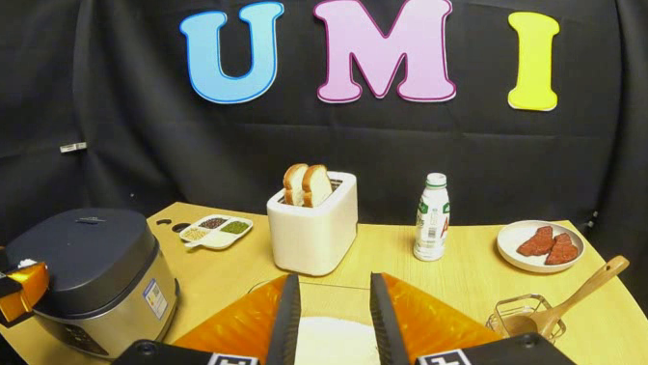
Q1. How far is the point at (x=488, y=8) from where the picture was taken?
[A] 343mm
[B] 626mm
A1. B

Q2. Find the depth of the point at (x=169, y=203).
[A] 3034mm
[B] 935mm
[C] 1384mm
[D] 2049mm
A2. B

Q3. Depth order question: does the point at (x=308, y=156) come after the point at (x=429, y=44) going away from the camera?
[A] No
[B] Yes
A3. B

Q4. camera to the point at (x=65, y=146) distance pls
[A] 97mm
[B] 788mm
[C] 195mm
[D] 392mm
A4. B

